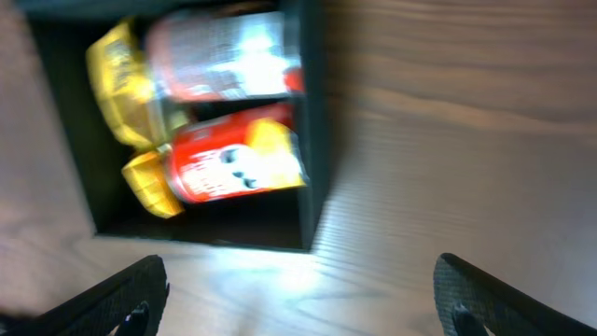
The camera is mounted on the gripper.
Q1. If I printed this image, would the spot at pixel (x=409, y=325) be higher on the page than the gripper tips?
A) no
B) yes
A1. A) no

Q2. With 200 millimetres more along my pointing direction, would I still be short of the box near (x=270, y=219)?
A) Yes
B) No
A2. B) No

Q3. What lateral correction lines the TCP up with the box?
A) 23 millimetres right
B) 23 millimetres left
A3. B) 23 millimetres left

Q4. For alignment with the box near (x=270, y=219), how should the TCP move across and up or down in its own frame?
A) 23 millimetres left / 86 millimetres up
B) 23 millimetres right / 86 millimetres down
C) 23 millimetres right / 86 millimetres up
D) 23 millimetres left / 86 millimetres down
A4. D) 23 millimetres left / 86 millimetres down

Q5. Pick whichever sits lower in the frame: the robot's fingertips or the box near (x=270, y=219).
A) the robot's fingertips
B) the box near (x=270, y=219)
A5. A) the robot's fingertips

